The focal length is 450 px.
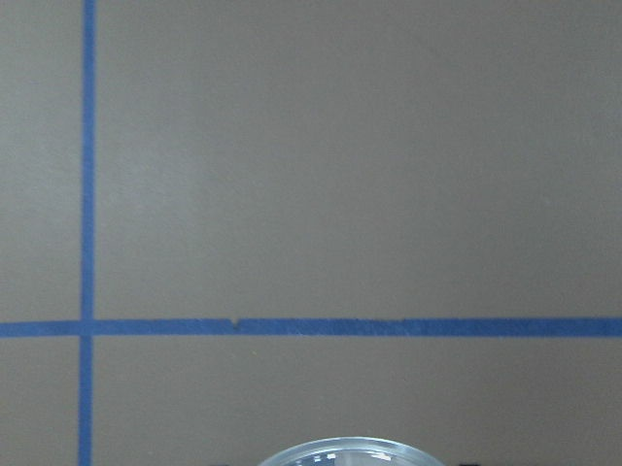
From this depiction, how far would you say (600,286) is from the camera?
22.7cm

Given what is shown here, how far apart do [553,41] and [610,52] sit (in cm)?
2.9

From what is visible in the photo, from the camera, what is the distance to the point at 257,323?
0.841 ft

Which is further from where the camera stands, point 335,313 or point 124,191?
point 124,191

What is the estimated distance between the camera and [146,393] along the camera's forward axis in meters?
0.265

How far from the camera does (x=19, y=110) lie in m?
0.298

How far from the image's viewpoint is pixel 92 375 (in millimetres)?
272

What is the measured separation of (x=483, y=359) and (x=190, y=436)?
16.8cm

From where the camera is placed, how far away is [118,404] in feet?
0.878

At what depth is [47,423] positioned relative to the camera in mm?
275

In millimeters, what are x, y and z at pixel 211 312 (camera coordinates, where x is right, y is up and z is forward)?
(-58, -45, 262)

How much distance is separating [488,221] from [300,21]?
0.159 metres

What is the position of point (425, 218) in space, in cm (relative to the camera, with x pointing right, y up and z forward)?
(6.2, 0.9, 24.6)

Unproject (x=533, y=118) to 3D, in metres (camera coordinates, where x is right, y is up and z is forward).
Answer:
(0.118, 0.062, 0.240)

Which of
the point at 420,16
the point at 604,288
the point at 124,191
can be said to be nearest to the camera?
the point at 604,288

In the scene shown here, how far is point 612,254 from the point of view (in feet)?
0.747

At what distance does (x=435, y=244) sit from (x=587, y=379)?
99mm

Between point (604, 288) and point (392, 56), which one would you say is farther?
point (392, 56)

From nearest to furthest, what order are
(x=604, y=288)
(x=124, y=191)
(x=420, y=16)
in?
1. (x=604, y=288)
2. (x=420, y=16)
3. (x=124, y=191)

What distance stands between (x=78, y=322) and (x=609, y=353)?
0.973ft

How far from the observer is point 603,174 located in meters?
0.232

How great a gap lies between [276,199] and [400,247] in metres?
0.076
